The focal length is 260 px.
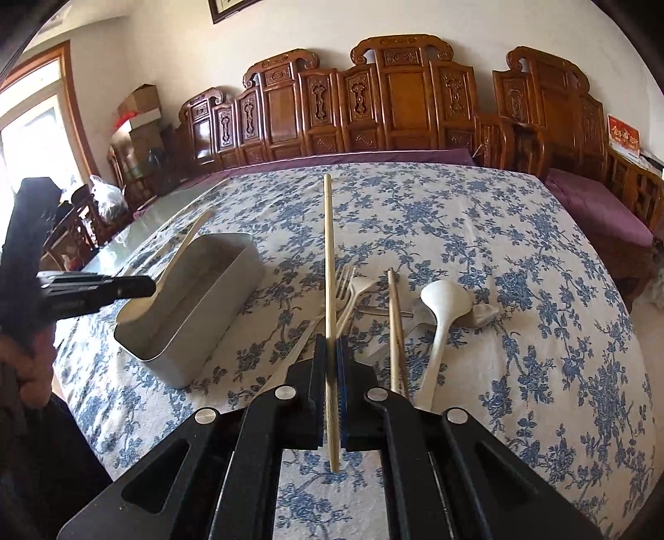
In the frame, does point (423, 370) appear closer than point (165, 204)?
Yes

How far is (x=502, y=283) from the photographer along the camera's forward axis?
24.7 cm

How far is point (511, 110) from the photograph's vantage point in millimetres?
787

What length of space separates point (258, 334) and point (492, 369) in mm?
232

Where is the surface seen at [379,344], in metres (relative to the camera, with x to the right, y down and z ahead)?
(0.045, 0.059, 0.226)

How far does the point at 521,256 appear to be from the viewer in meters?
0.273

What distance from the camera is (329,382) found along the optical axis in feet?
0.359

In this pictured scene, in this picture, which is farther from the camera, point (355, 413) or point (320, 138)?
point (320, 138)

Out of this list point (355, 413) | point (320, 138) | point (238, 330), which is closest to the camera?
point (355, 413)

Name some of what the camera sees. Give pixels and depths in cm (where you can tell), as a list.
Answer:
- small metal spoon [482,314]: 21.1 cm
- purple-cushioned bench [598,208]
- pale wooden chopstick [329,249]
- white ladle [442,308]: 21.7 cm
- blue floral cloth [519,258]: 27.1 cm
- tray [216,316]: 25.3 cm

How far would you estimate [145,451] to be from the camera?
0.159 meters

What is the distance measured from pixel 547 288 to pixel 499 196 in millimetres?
263

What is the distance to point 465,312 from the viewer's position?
21.5cm

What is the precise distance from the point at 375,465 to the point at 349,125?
1.378m

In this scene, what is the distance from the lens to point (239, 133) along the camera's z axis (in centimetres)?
139.6

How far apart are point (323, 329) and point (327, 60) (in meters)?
1.474

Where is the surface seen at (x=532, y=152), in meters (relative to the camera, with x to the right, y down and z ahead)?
(0.671, -0.424, 0.567)

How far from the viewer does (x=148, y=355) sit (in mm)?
258
